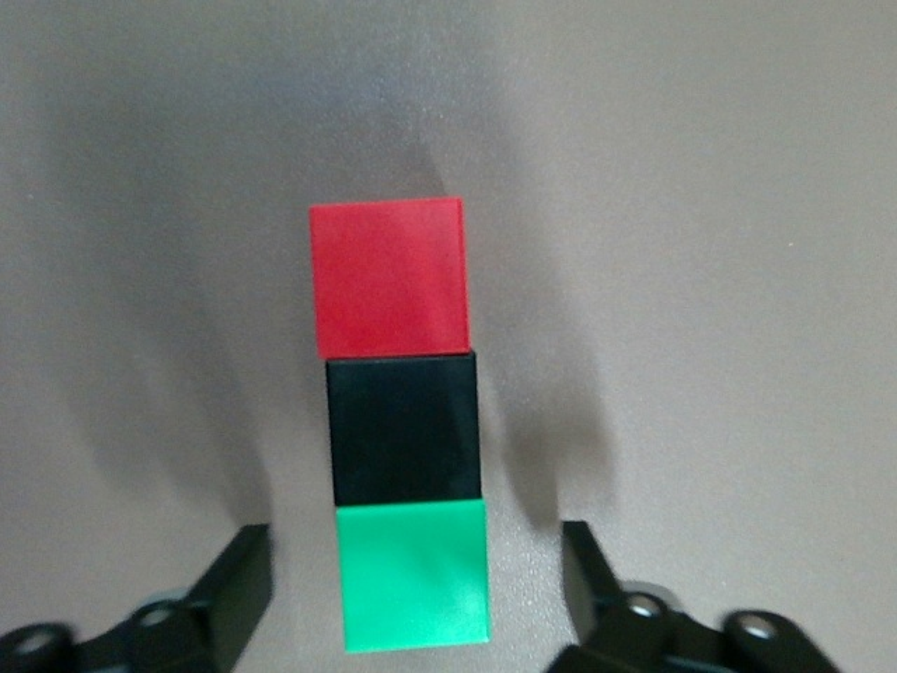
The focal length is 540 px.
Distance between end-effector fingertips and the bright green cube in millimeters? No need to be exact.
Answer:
41 mm
